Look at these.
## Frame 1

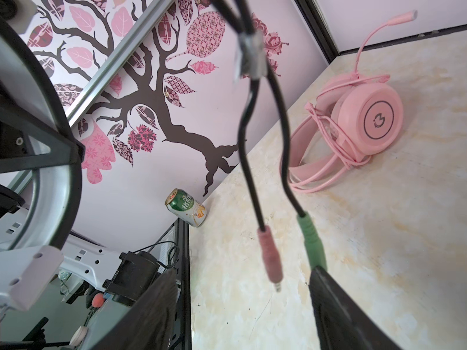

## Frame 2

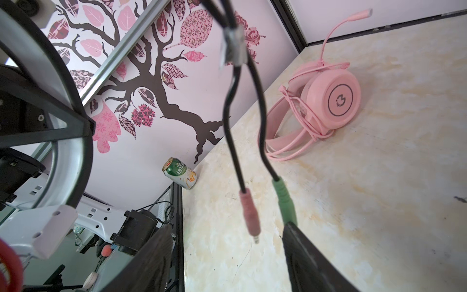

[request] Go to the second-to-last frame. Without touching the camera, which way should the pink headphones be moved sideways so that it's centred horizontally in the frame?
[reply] left
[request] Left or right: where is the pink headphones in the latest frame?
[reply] right
